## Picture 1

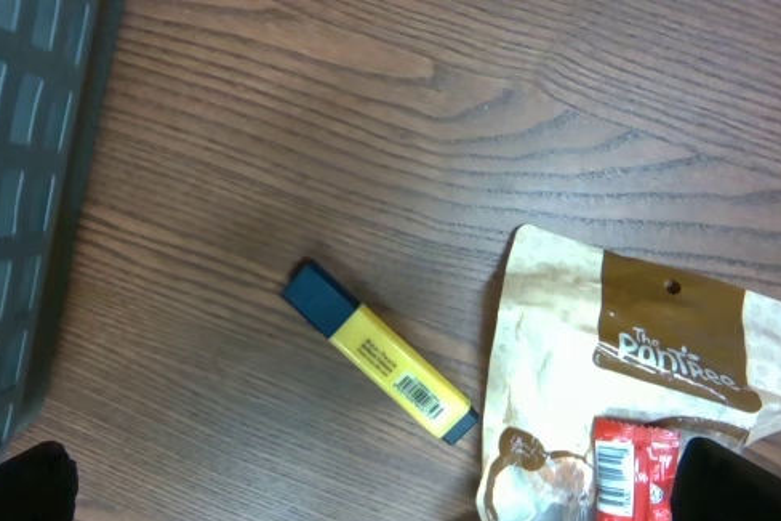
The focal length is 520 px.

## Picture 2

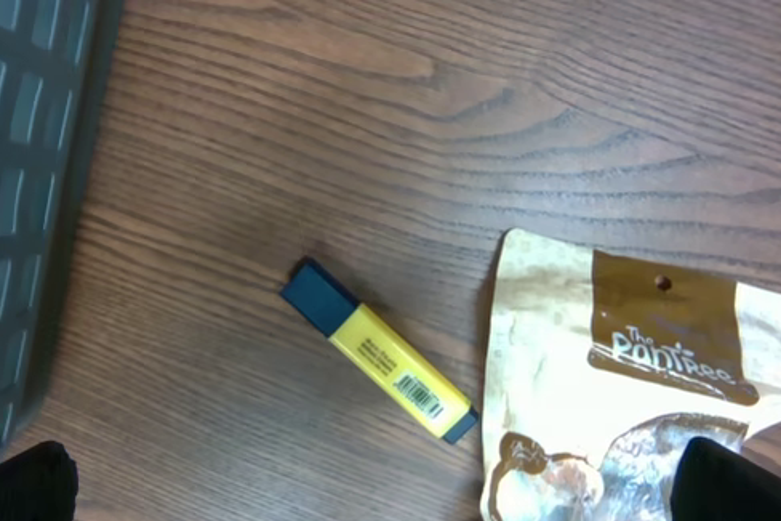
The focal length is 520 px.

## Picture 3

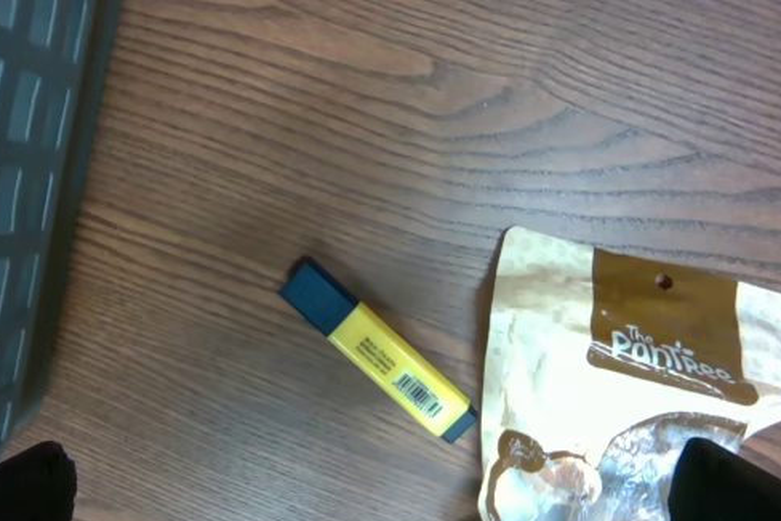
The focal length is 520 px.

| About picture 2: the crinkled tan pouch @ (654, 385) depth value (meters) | 0.224 |
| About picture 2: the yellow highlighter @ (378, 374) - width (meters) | 0.026 |
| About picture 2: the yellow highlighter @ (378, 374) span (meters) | 0.118 |
